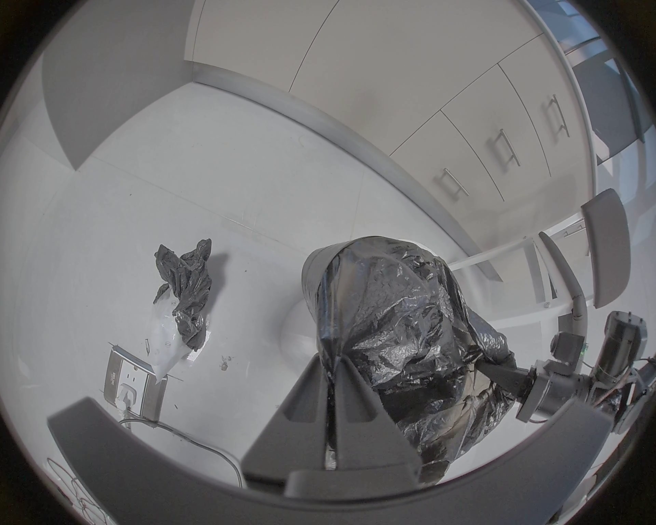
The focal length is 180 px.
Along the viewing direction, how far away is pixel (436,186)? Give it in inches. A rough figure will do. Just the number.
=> 22
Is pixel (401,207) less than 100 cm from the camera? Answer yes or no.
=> yes
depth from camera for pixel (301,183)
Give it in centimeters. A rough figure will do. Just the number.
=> 45
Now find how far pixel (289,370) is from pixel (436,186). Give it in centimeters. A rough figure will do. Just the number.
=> 73
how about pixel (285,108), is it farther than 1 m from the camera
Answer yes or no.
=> no
